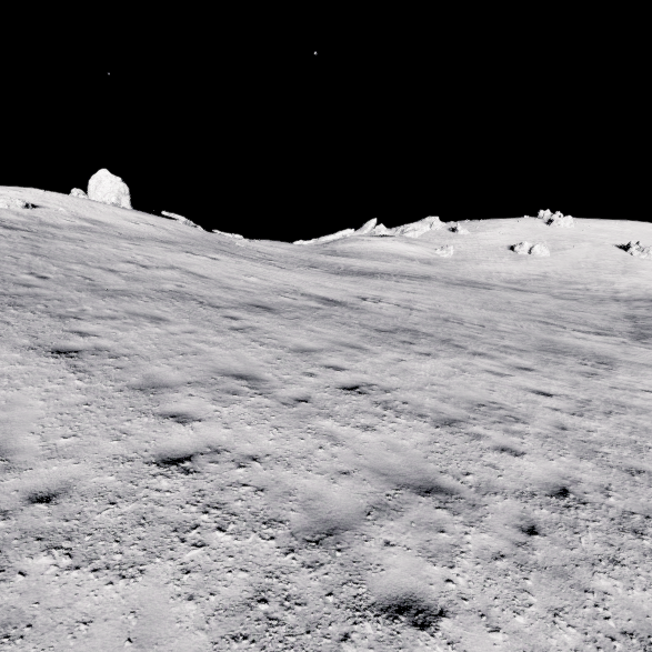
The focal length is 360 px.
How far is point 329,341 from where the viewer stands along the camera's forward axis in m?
10.8

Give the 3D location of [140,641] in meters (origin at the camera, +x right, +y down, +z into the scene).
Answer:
(-1.44, 2.46, 2.83)

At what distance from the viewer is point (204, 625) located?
301 cm

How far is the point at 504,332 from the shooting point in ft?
53.2

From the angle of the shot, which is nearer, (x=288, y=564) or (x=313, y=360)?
(x=288, y=564)

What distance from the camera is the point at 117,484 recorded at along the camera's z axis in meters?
4.27

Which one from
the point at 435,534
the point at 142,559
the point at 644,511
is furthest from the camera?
the point at 644,511

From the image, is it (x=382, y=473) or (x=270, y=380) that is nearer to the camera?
(x=382, y=473)

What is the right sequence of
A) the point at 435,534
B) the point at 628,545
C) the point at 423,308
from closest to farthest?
the point at 435,534
the point at 628,545
the point at 423,308

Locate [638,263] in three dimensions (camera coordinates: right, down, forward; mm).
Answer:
(65565, -12995, 73228)

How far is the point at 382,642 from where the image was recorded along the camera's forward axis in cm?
309

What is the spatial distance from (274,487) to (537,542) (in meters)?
3.43

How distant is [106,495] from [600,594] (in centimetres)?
562

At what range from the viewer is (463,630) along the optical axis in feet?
10.8

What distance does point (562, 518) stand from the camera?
5041mm

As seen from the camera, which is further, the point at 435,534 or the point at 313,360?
the point at 313,360

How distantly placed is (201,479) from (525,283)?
62.9 m

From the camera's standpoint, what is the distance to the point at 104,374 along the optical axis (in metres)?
6.65

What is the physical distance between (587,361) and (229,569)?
1522 centimetres

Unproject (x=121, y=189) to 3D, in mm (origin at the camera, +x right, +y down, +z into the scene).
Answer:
(-18497, -12377, 32473)

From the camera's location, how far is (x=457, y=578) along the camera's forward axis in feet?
12.6

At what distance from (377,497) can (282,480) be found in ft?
4.28

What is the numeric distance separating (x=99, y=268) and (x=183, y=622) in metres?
14.4
